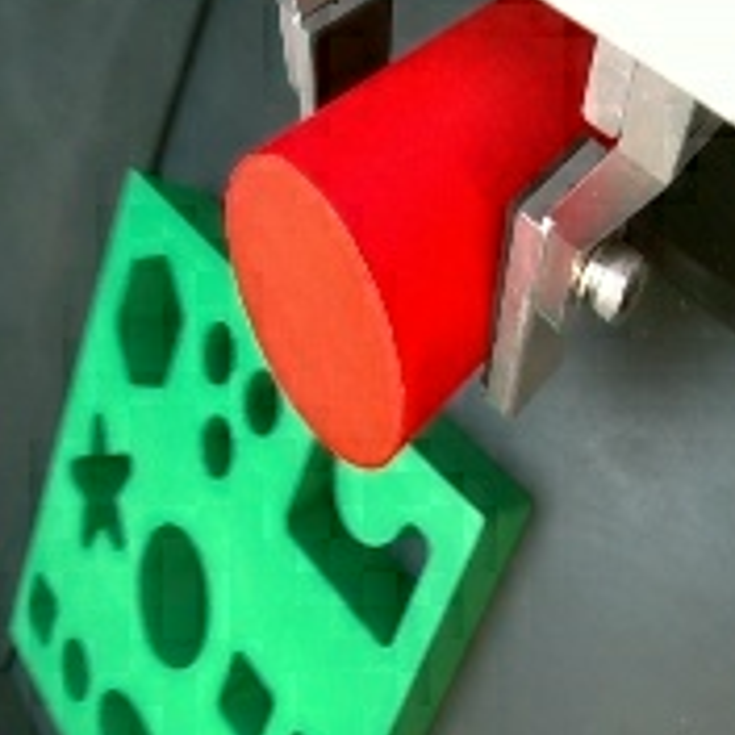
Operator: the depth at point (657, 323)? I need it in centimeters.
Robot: 24.1 centimeters
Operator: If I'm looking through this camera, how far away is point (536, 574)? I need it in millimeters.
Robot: 264 millimeters
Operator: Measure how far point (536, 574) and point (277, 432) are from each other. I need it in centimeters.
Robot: 11.7 centimeters
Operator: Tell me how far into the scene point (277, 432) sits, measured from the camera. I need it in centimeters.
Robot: 27.8 centimeters
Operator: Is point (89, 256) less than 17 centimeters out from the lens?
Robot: nope
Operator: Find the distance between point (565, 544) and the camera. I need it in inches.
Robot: 10.1 inches
